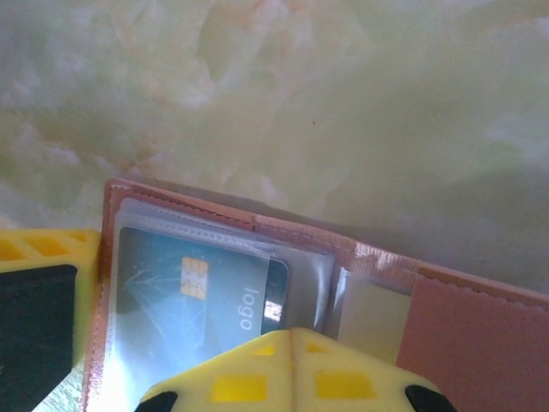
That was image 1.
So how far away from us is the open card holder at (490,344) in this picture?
approximately 79 millimetres
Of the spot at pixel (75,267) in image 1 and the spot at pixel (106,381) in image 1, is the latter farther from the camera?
yep
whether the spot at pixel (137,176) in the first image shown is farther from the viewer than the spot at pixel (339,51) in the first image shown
yep
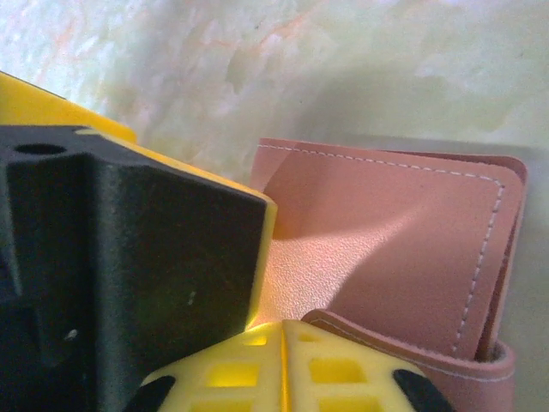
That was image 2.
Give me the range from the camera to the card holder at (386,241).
approximately 88 millimetres
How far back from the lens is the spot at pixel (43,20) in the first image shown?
approximately 136 millimetres
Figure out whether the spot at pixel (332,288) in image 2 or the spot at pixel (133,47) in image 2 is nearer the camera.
the spot at pixel (332,288) in image 2
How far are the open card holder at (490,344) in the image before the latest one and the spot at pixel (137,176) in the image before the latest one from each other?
approximately 109 millimetres
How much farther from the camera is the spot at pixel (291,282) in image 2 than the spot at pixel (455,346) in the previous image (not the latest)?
24 millimetres
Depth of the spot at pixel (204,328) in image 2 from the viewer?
approximately 72 millimetres
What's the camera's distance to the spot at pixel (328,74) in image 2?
approximately 115 millimetres
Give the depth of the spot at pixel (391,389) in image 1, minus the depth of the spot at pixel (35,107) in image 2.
-69 millimetres
